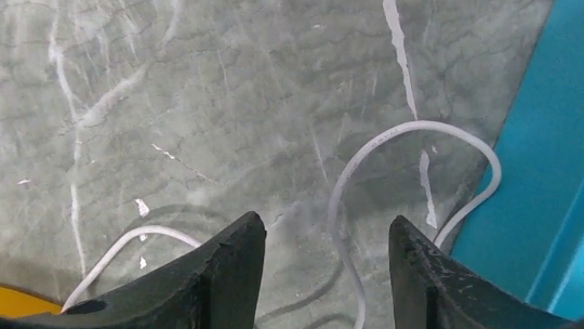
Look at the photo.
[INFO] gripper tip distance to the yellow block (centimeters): 12
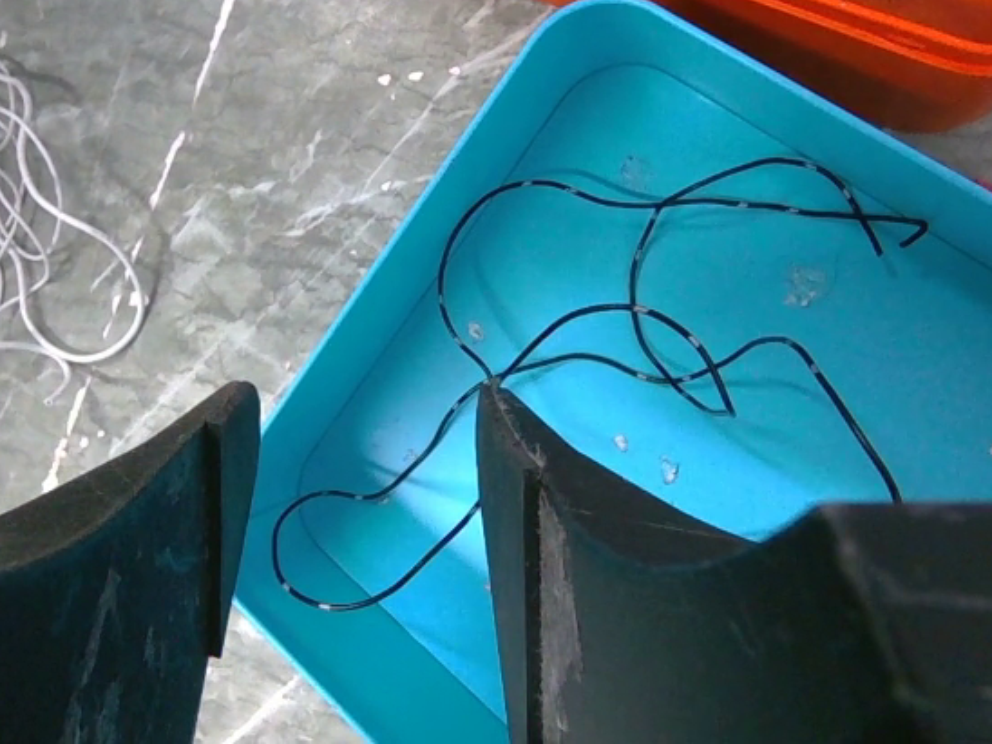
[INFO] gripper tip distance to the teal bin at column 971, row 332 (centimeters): 16
